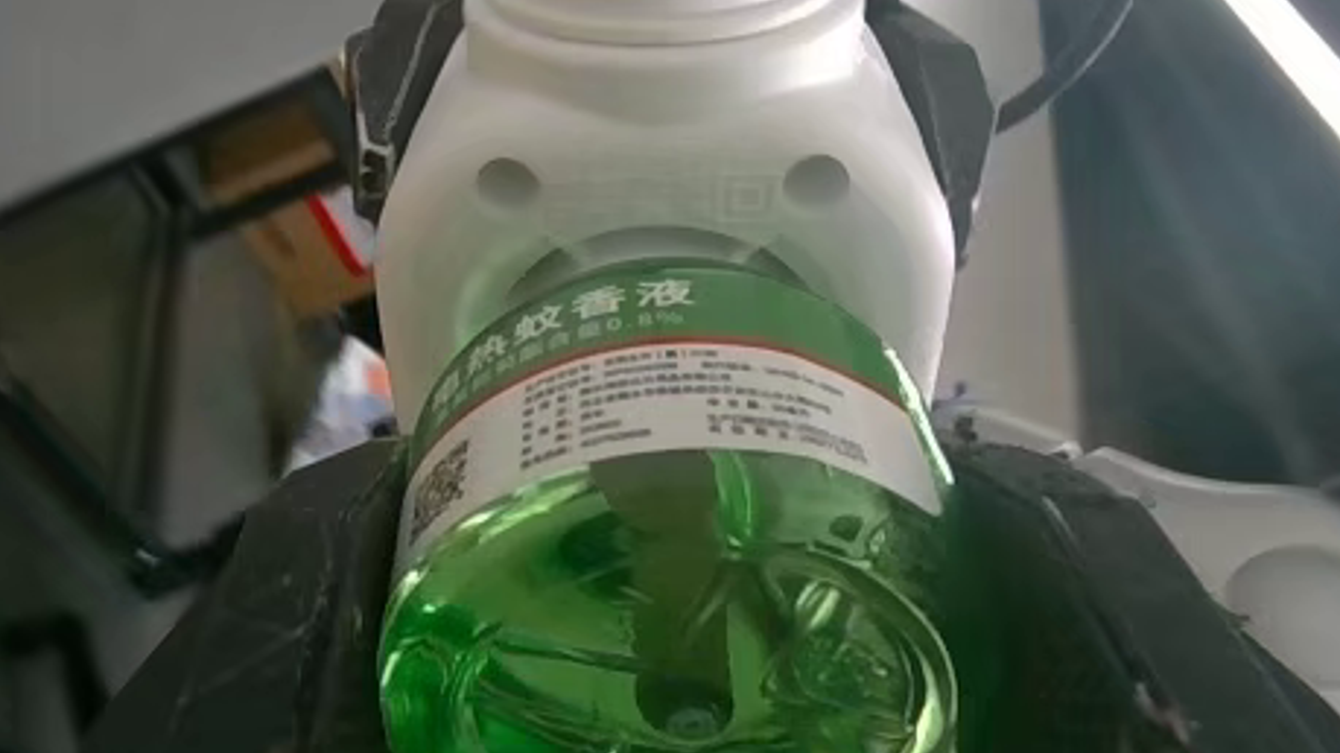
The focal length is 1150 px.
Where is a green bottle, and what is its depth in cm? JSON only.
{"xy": [667, 663], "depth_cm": 7.8}
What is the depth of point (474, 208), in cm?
10.2
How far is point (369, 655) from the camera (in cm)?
7.5
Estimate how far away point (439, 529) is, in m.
0.074
